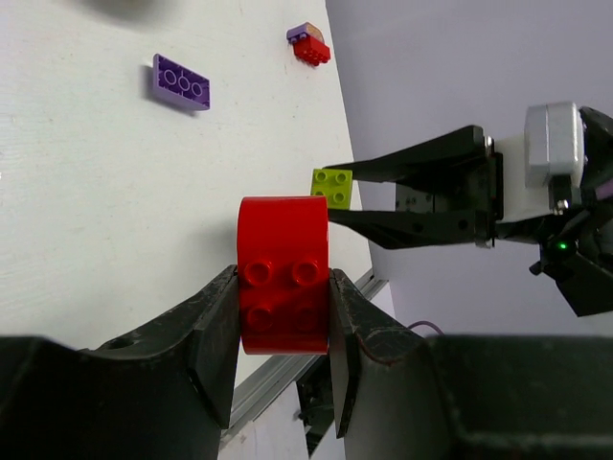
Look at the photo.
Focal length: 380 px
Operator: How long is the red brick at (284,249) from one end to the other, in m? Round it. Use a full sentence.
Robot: A ruler laid along the red brick at (284,249) would read about 0.06 m.
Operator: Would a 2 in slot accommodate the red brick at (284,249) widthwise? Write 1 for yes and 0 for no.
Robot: 1
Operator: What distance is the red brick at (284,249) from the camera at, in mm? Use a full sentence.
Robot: In this image, the depth of the red brick at (284,249) is roughly 132 mm.
